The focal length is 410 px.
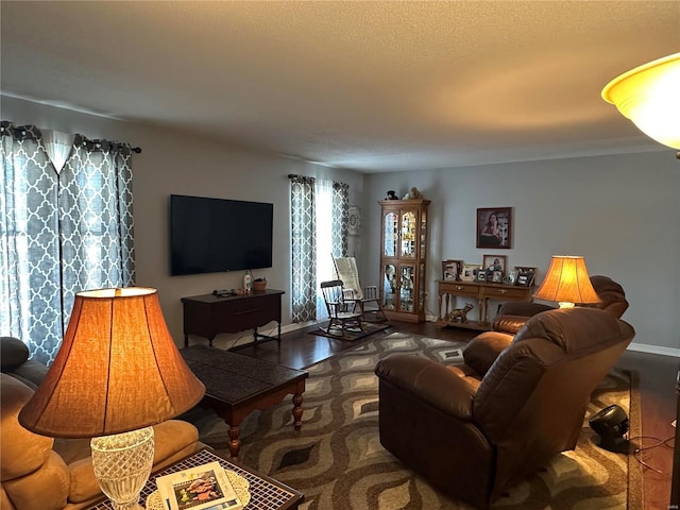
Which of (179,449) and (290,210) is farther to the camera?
(290,210)

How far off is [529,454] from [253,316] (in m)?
3.30

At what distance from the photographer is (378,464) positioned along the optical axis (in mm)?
2477

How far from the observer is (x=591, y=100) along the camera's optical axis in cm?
306

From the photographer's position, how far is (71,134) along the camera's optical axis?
11.4 feet

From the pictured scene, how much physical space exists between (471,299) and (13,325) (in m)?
5.39

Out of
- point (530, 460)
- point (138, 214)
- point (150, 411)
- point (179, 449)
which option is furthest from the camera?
point (138, 214)

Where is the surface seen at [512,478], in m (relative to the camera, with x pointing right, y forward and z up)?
(0.87, 2.08, -1.12)

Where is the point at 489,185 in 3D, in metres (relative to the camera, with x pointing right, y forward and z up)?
(2.18, 6.04, 1.02)

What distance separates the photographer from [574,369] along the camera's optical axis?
182cm

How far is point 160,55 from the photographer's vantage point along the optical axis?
234 centimetres

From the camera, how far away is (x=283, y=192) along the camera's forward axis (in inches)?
219

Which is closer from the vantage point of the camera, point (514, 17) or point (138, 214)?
point (514, 17)

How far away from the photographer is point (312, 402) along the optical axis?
3365 mm

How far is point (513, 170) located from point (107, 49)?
16.9ft

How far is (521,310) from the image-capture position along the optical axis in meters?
4.26

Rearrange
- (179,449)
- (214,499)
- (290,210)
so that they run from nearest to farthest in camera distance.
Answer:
(214,499), (179,449), (290,210)

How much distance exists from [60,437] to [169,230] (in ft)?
11.7

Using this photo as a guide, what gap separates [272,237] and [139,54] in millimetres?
3252

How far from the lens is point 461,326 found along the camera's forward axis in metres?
5.98

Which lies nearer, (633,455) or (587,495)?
(587,495)

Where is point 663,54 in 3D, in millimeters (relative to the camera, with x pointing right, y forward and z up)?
(1816, 2324, 1124)

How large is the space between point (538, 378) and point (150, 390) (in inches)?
57.5
